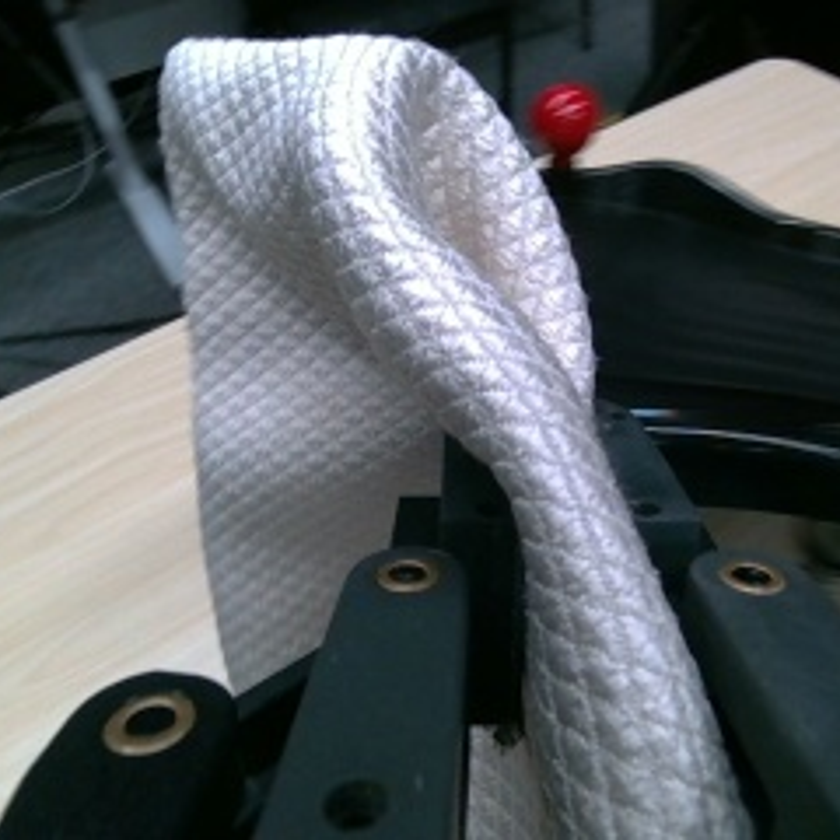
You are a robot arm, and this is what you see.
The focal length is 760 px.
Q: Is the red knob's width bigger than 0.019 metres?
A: yes
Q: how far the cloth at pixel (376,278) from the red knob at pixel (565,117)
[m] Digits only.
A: 0.277
